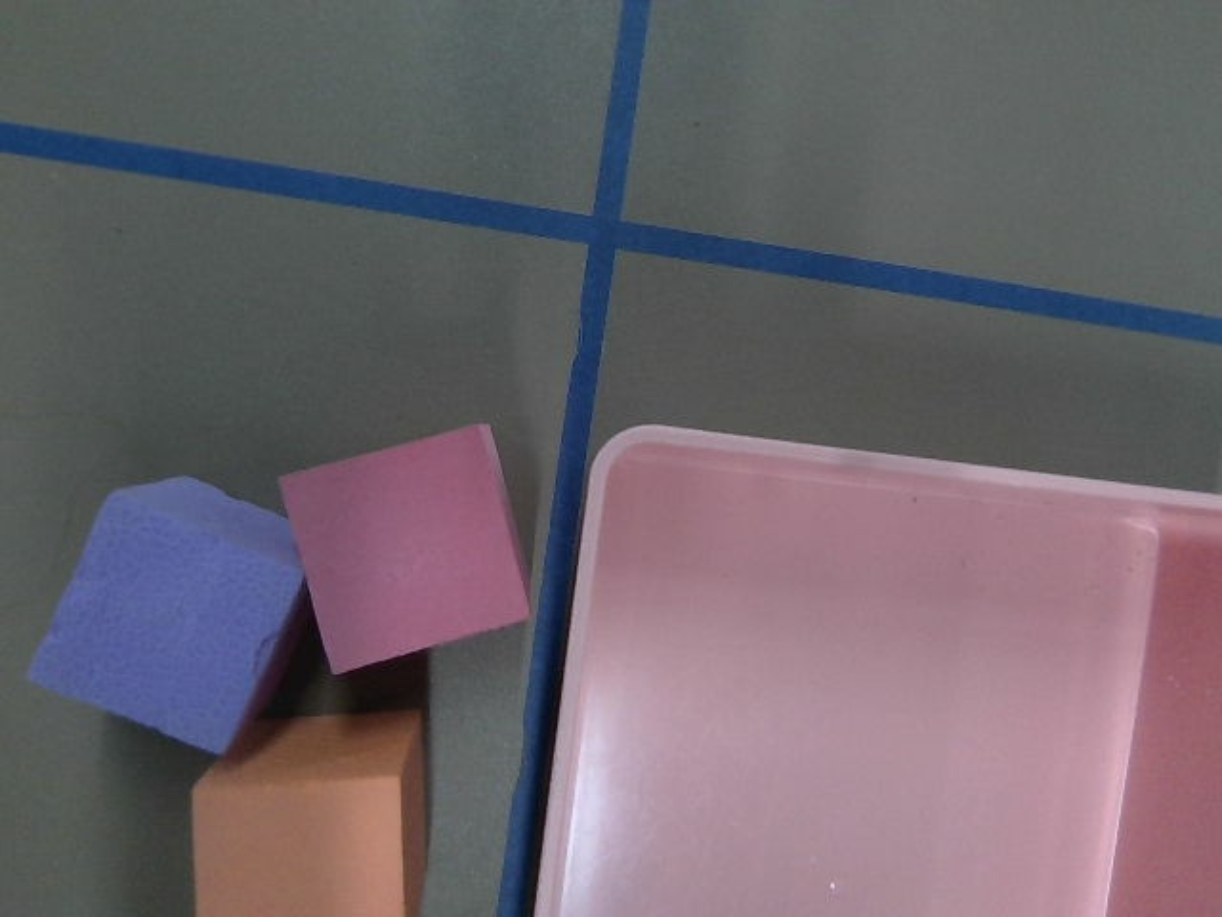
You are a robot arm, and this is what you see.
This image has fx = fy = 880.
Edge to edge, how wide is the magenta cube seen at column 405, row 535 in cm? Roughly is fine. Answer in JSON. Answer: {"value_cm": 6}
